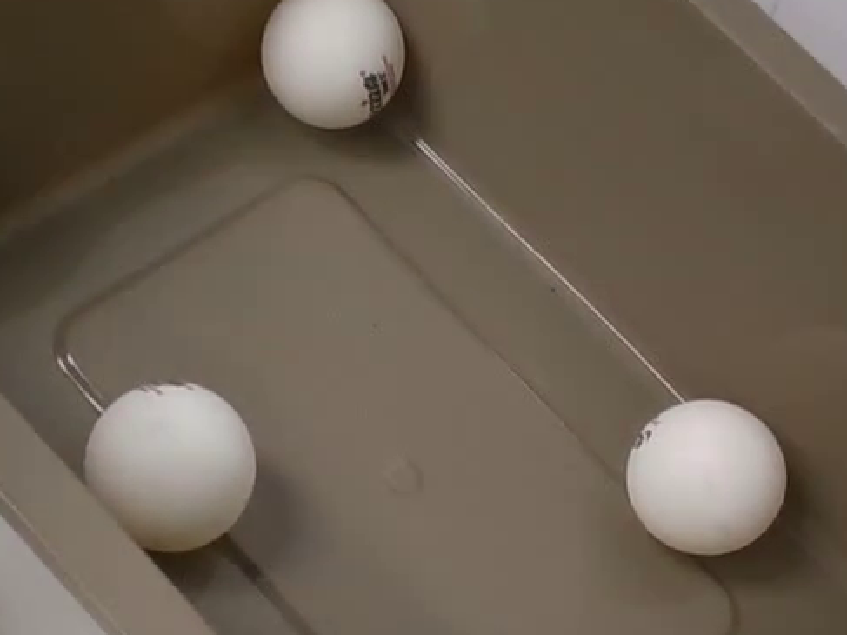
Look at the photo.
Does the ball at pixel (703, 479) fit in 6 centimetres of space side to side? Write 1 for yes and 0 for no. 1
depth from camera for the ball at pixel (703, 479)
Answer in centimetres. 39.4 centimetres
